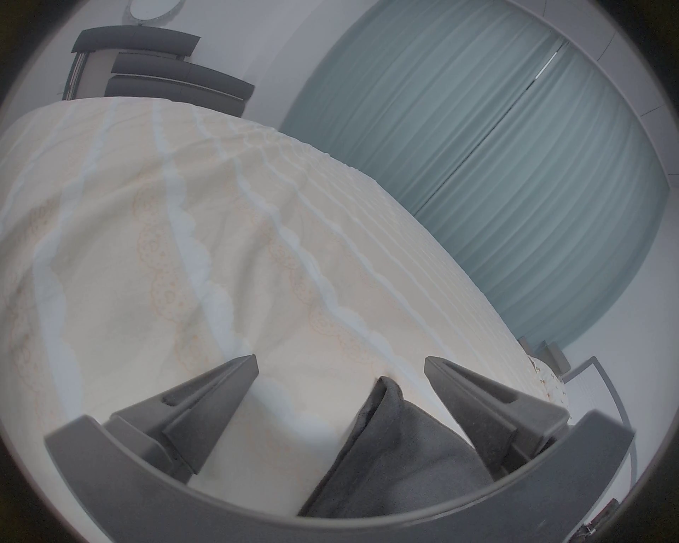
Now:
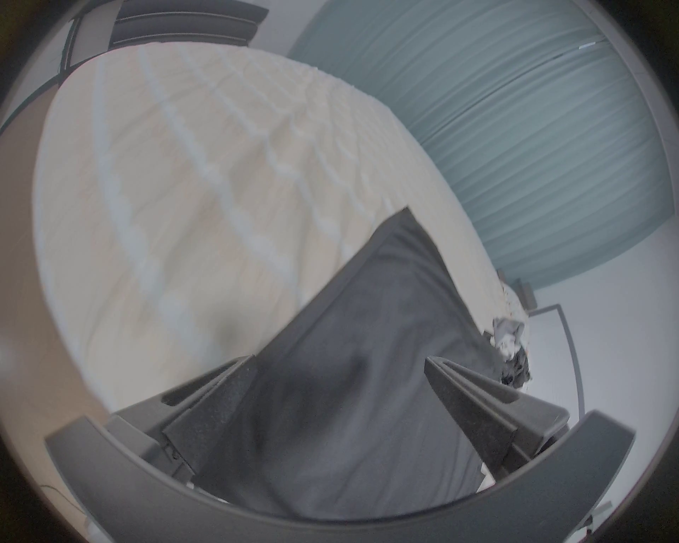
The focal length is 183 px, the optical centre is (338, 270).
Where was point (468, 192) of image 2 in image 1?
[474, 260]
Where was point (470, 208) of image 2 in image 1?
[478, 277]
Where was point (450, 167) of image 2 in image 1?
[450, 236]
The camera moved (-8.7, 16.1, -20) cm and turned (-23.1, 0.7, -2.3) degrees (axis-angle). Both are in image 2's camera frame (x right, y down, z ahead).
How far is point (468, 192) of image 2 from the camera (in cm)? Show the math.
Same point in image 1: (474, 260)
Lens distortion: too large to triangulate
Depth: about 120.3 cm
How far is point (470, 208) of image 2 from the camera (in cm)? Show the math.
Same point in image 1: (478, 277)
Lens distortion: too large to triangulate
Depth: about 126.0 cm
